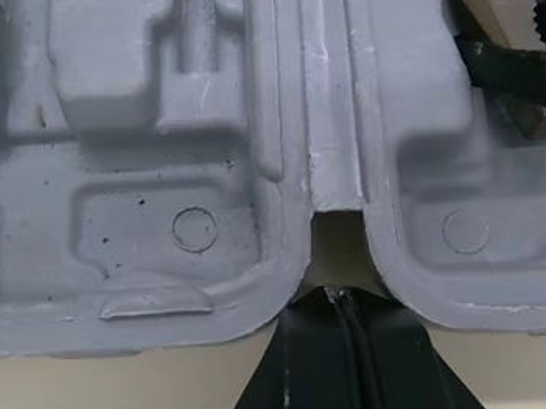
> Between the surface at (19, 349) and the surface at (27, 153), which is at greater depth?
Of the two, the surface at (19, 349) and the surface at (27, 153), the farther is the surface at (27, 153).
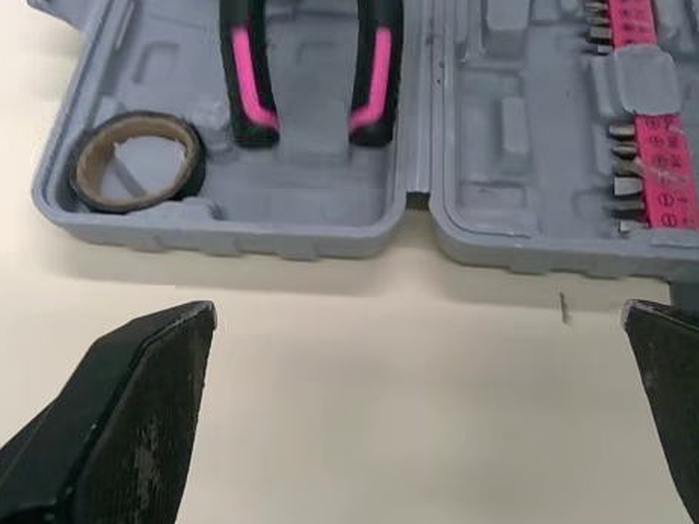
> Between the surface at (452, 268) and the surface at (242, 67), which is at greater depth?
Of the two, the surface at (452, 268) and the surface at (242, 67), the farther is the surface at (452, 268).
